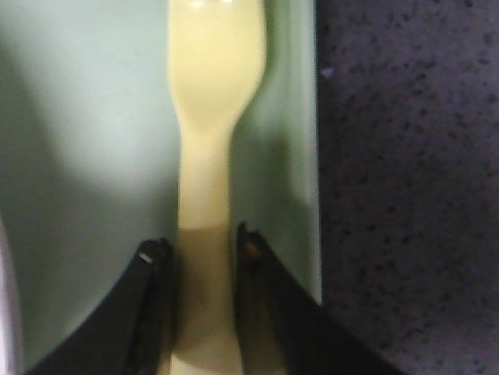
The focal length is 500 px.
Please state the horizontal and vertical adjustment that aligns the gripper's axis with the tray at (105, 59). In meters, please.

left 0.026 and up 0.044

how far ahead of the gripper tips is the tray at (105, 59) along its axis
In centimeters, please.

3.2

